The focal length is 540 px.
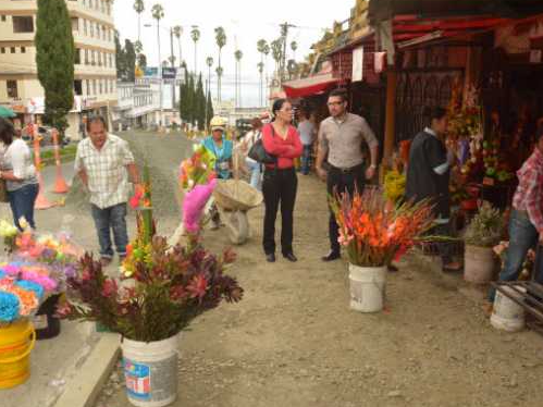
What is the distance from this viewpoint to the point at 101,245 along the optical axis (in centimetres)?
630

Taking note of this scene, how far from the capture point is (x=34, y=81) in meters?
46.8

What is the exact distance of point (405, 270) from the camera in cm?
619

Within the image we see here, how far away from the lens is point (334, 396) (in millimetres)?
3597

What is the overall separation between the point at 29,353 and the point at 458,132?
5358 millimetres

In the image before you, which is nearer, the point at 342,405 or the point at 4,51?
the point at 342,405

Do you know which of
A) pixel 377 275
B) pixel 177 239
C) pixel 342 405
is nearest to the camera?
pixel 342 405

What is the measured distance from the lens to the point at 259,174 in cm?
982

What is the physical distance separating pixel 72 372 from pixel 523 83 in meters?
5.77

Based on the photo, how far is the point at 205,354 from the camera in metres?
4.23

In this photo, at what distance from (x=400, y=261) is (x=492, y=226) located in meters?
1.33

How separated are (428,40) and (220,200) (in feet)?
10.6

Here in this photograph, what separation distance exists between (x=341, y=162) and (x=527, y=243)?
2.23m

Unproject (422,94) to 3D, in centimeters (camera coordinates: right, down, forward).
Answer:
(246, -178, 881)

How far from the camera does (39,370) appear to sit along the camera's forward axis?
4.18 metres

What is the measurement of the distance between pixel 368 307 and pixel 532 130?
3143mm

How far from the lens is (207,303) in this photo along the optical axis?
343 centimetres

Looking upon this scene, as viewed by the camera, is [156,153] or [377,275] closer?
[377,275]

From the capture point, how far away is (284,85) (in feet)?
48.0

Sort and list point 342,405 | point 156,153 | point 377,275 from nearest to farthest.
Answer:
1. point 342,405
2. point 377,275
3. point 156,153

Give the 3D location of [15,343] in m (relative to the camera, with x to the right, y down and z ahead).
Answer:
(-1.77, 0.97, 3.79)

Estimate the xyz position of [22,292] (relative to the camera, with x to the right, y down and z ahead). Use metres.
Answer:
(-1.69, 0.60, 3.71)
